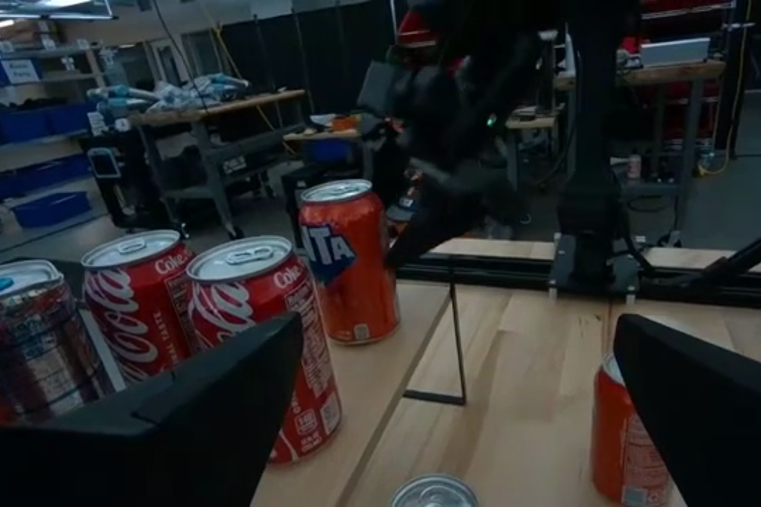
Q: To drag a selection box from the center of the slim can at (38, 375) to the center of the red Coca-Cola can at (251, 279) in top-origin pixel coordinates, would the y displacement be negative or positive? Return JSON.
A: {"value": "negative"}
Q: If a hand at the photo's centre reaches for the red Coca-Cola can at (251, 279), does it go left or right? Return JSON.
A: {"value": "left"}
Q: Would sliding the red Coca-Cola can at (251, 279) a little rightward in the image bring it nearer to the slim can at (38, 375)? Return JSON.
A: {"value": "no"}
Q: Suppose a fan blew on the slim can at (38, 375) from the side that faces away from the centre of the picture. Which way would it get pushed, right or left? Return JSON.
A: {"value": "right"}
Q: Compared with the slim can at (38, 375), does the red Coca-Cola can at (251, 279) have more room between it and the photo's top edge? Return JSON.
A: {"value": "no"}
